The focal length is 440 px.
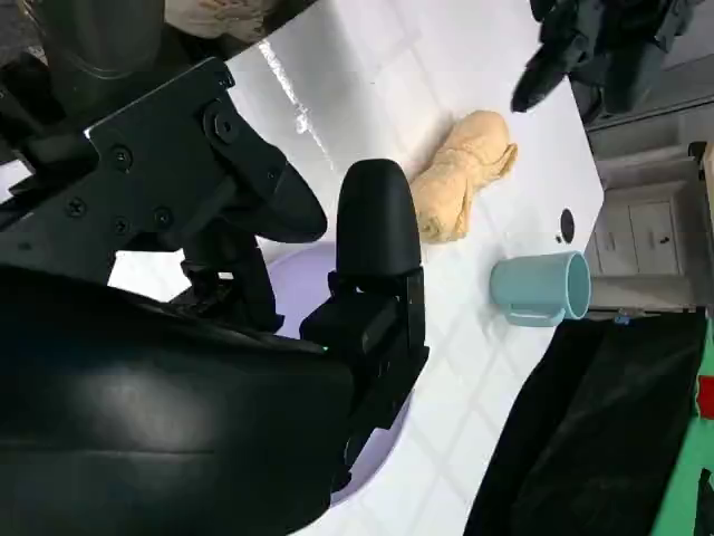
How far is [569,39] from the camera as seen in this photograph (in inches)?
9.58

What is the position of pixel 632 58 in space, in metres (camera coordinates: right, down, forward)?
(0.161, -0.125, 0.253)

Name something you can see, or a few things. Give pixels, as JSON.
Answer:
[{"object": "towel", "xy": [464, 174]}, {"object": "mug", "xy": [541, 286]}]

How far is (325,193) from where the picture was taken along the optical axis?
1.220ft

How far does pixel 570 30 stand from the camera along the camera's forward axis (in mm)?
242

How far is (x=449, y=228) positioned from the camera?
1.318 ft

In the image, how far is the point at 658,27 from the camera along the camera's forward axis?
0.239 meters

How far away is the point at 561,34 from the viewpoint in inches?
9.67

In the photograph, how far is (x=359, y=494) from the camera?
38.3 centimetres

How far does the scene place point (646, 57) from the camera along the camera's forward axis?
9.79 inches
